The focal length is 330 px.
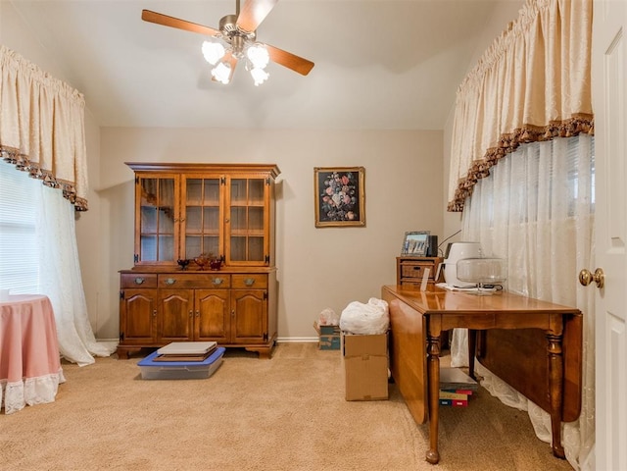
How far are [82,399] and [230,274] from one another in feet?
4.41

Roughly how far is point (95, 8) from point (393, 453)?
3.59 m

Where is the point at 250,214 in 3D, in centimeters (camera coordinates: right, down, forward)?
(-61, -20, 325)

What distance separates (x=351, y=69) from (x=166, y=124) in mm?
1979

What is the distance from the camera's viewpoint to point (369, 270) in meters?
3.54

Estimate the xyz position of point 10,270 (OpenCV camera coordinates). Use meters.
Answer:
(-2.30, 0.26, 2.54)

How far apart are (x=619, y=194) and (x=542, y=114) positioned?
3.06ft

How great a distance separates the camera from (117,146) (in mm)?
3527

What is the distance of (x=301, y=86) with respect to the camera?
10.3ft

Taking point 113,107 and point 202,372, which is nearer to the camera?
point 202,372

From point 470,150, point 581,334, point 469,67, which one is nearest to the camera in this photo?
point 581,334

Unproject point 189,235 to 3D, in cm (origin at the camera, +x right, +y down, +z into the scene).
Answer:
(-119, 0, 321)

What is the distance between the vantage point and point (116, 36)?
2760mm

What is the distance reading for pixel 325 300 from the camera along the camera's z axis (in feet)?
11.6

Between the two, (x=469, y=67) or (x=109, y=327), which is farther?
(x=109, y=327)

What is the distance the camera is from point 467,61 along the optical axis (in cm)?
289

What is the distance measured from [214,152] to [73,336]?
2119 mm

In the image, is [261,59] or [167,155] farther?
[167,155]

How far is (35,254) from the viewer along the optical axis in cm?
273

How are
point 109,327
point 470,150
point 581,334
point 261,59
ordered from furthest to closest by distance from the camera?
point 109,327 > point 470,150 > point 261,59 > point 581,334

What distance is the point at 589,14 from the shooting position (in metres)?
1.43

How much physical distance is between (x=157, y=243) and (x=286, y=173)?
1463 mm

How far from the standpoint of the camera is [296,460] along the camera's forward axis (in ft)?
4.95
